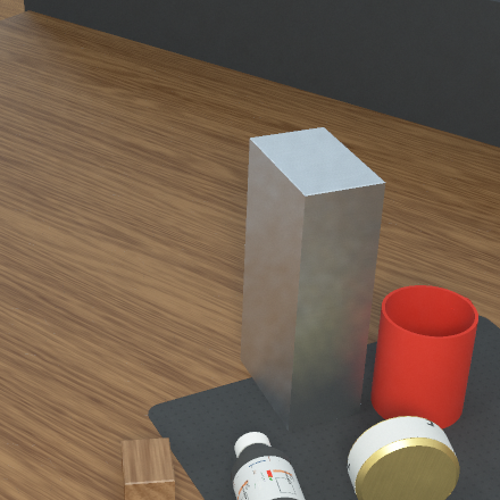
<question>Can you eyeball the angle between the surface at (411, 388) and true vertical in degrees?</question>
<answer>0</answer>
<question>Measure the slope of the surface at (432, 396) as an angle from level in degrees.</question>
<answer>90</answer>
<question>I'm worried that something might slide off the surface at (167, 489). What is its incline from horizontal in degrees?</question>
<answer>90</answer>
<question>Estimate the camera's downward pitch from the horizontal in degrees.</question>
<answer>31</answer>
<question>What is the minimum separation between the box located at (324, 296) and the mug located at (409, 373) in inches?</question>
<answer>0.7</answer>
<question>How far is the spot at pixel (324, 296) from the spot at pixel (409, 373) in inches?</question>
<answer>4.4</answer>
